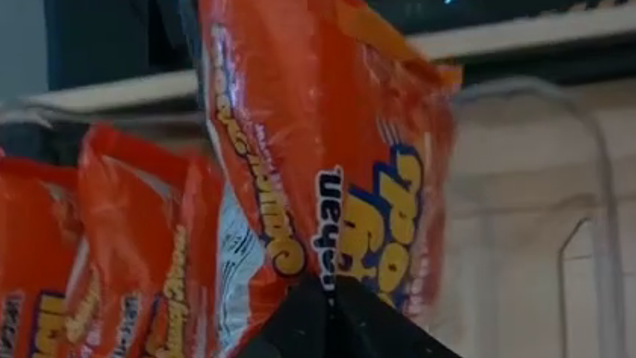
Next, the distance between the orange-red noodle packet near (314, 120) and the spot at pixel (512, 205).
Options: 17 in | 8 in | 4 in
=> 8 in
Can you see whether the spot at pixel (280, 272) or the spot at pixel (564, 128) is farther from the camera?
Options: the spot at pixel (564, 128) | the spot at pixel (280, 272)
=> the spot at pixel (564, 128)
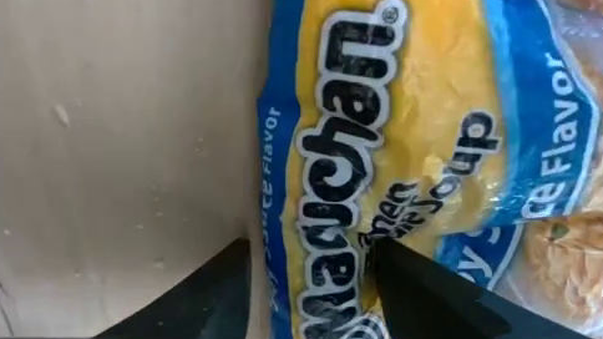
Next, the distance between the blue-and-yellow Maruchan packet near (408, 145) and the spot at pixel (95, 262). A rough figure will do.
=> 3 in.
